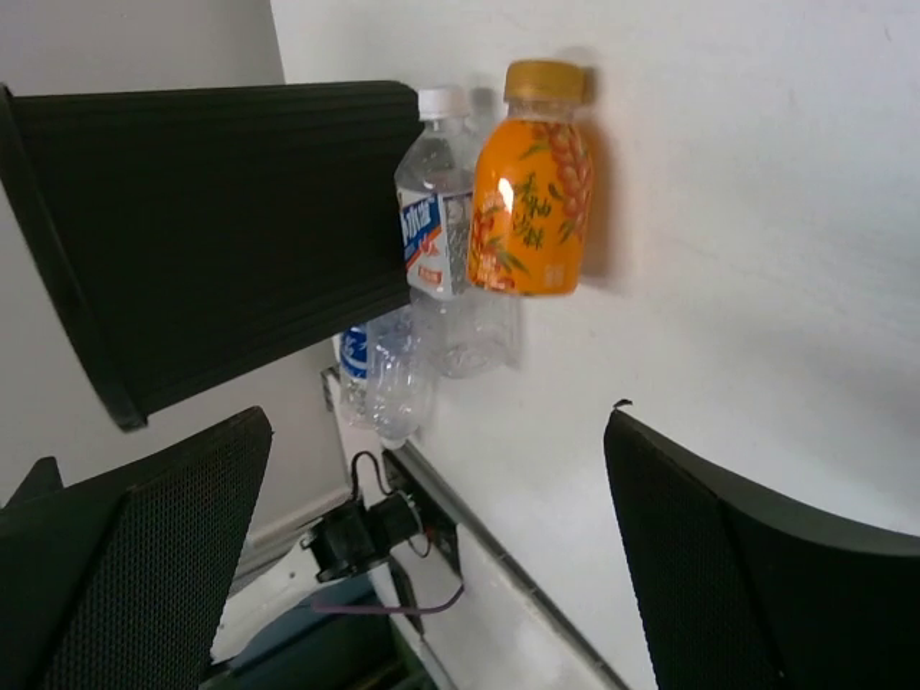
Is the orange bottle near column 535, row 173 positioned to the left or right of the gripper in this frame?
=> Right.
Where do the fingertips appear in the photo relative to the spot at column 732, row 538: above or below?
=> Above.
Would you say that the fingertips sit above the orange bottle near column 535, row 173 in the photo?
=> No.
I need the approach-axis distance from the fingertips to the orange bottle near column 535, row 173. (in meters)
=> 0.161 meters.
